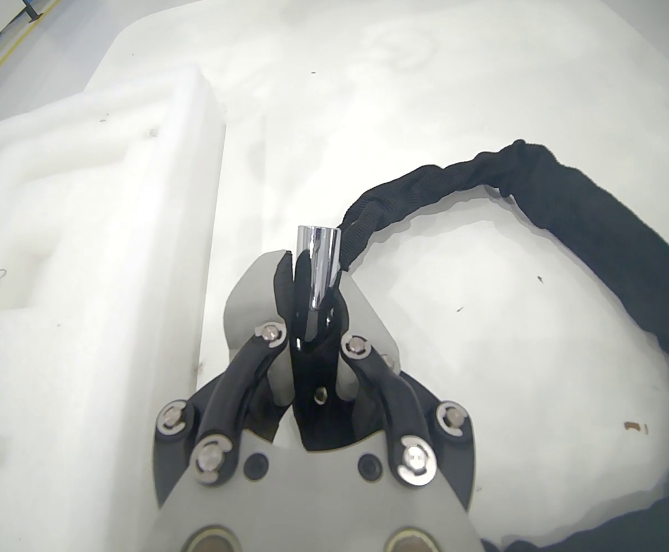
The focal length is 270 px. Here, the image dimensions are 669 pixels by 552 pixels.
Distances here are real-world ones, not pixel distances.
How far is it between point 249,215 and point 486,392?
0.528 feet

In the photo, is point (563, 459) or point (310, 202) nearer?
point (563, 459)

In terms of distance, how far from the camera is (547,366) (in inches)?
4.80

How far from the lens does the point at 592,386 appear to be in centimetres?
11.7

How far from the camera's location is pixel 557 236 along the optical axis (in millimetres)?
148

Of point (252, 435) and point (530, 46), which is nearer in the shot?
point (252, 435)

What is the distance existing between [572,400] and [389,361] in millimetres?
95

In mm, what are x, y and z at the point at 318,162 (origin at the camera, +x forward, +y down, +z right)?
(185, -79, -11)

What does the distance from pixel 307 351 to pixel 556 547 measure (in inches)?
4.74

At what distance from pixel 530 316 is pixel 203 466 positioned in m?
0.15

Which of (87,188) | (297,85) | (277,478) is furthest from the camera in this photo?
(297,85)

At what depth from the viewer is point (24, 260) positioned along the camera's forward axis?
0.13m

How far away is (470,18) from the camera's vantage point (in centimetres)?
25.6

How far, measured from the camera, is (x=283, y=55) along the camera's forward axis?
24.7cm

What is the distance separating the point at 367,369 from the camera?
81mm

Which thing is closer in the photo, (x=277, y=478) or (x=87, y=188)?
(x=277, y=478)

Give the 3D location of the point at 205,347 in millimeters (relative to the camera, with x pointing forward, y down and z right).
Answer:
(134, 38, -68)

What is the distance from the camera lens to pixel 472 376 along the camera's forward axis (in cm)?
12.2

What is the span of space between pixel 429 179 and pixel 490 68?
0.532 ft

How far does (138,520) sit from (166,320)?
7.2 centimetres

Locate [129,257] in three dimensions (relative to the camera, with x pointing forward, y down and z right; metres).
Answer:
(0.117, -0.009, -0.096)

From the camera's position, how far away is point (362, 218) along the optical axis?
135 mm

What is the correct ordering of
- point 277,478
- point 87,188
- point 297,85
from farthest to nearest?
point 297,85 → point 87,188 → point 277,478
